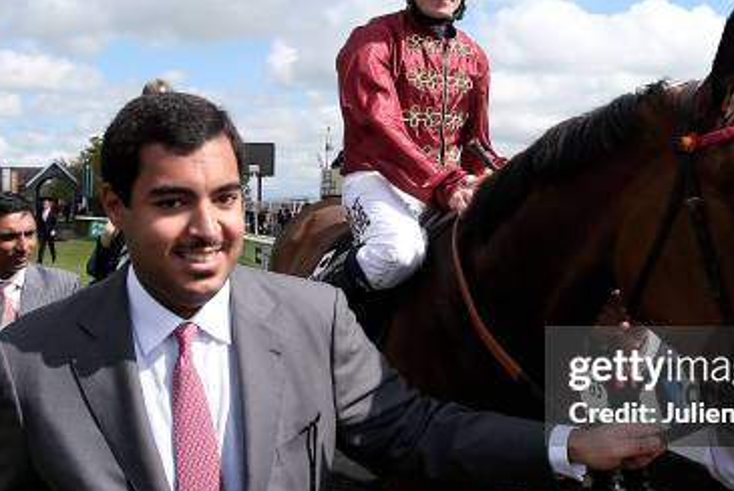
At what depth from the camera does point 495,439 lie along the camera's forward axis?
1580 millimetres

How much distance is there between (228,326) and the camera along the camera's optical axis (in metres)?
1.50

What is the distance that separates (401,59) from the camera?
122 inches

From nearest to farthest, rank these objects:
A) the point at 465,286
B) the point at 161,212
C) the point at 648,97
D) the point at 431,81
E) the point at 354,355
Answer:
the point at 161,212 → the point at 354,355 → the point at 648,97 → the point at 465,286 → the point at 431,81

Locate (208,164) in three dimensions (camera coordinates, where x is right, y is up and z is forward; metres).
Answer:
(-0.26, 0.13, 1.38)

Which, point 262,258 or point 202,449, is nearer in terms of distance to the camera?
point 202,449

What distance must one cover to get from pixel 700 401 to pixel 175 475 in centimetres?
112

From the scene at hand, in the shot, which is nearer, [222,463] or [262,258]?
[222,463]

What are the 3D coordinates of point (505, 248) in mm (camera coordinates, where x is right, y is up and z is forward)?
(396, -8, 2307)

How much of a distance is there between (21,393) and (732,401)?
1.36 metres

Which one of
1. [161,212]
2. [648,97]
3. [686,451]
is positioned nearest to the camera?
[161,212]

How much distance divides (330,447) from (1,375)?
578mm

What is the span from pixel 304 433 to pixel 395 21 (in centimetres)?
206

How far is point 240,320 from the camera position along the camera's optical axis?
1.50m

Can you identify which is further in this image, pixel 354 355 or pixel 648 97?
pixel 648 97

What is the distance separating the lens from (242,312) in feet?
4.95

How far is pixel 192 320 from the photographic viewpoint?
1452 mm

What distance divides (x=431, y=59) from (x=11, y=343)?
2.11 meters

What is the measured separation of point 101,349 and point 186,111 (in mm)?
416

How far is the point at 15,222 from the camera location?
3481mm

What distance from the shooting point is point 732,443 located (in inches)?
73.9

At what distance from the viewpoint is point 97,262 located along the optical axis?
15.8 feet

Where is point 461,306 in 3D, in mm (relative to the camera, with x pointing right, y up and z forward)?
(287, -185, 2464)
